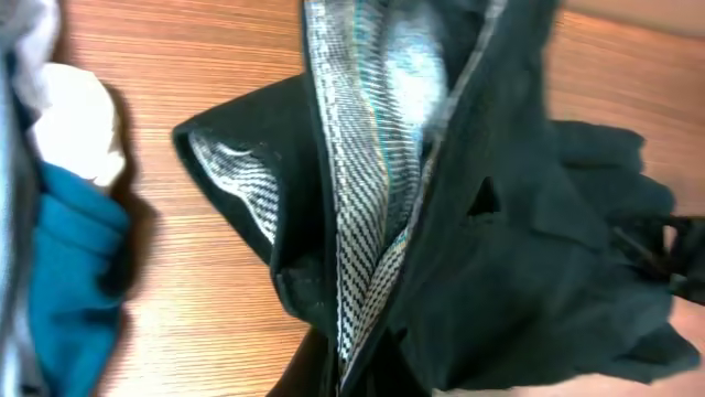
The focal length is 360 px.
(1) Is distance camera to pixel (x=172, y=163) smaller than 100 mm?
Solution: no
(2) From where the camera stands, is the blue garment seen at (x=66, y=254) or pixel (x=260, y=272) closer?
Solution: the blue garment seen at (x=66, y=254)
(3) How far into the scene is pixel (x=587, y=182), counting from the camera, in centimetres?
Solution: Its depth is about 35.4 cm.
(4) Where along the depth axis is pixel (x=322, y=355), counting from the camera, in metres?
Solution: Estimated at 0.068 m.
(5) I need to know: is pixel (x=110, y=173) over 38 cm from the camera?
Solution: no
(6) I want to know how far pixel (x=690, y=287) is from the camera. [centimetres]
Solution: Depth: 29.5 cm.
